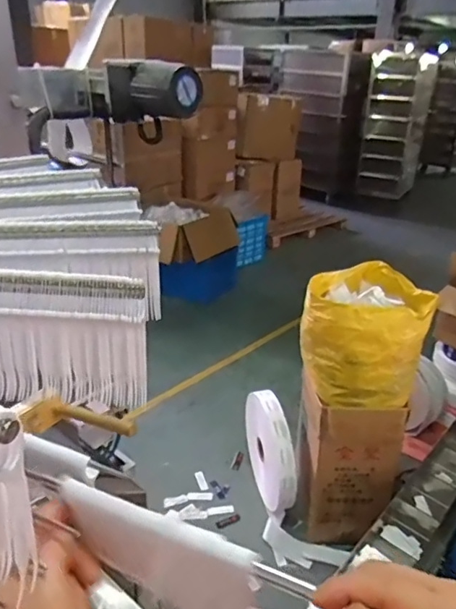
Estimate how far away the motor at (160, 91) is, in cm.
69.7
